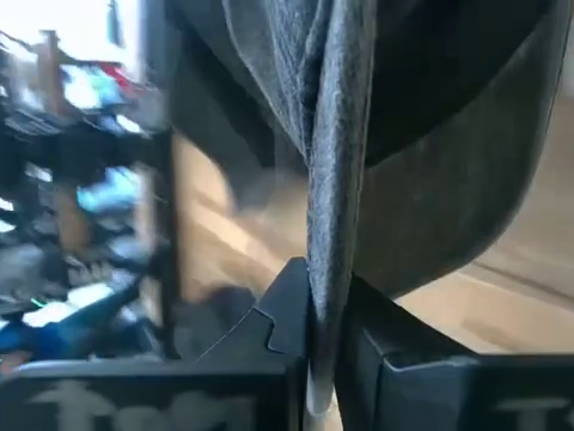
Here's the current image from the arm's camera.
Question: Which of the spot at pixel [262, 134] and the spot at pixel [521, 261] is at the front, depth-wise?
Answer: spot at pixel [521, 261]

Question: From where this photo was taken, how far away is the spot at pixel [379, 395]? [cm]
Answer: 6.4

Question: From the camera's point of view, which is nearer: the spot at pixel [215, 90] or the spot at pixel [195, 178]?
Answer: spot at pixel [215, 90]

